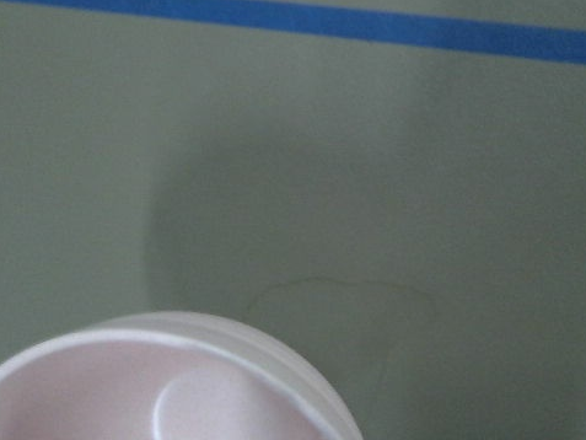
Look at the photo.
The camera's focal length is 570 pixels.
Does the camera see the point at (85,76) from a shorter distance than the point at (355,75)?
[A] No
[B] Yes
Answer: A
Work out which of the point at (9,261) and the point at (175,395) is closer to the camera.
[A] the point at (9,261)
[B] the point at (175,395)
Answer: B
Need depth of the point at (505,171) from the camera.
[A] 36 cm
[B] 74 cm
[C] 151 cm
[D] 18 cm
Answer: D
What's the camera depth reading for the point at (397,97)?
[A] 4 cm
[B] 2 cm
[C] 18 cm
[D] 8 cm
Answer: C
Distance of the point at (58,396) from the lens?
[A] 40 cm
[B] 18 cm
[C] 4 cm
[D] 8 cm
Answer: B
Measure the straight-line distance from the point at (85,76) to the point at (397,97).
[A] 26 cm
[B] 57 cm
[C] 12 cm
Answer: C
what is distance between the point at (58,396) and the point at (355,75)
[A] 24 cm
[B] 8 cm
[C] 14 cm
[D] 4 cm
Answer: C
